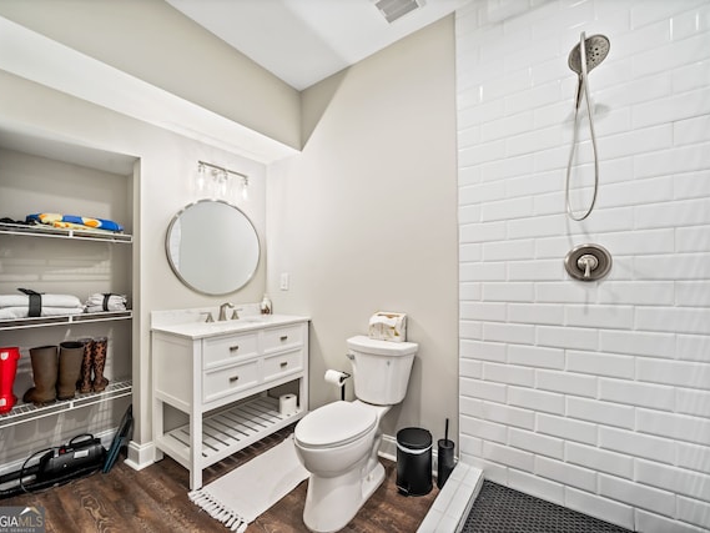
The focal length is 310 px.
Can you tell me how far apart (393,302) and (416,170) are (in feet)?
2.76

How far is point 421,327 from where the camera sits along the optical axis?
6.22 feet

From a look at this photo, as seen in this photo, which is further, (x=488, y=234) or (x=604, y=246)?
(x=488, y=234)

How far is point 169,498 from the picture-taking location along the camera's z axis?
5.47 feet

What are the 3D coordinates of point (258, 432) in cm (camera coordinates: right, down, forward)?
(-63, 109, 209)

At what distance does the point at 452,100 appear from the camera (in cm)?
179

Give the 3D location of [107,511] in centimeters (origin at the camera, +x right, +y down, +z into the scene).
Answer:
(-121, 120, 158)

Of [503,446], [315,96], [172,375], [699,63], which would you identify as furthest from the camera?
[315,96]

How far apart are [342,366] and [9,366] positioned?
1780 millimetres

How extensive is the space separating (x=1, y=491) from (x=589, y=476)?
2849 millimetres

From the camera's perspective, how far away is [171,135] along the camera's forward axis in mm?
2182

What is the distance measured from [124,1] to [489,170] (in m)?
2.06

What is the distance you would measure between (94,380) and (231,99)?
1.96m

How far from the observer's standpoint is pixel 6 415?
63.2 inches

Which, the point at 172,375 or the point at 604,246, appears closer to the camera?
the point at 604,246

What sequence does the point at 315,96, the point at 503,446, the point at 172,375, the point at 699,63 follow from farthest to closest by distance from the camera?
1. the point at 315,96
2. the point at 172,375
3. the point at 503,446
4. the point at 699,63

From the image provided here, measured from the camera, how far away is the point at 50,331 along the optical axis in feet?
6.38

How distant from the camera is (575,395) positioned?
1388 mm

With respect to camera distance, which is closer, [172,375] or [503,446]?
[503,446]

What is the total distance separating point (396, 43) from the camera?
203cm

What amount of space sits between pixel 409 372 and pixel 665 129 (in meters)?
1.64

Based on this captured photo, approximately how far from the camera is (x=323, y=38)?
2029 mm

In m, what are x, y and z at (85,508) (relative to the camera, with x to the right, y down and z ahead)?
(-1.33, 1.20, 1.59)
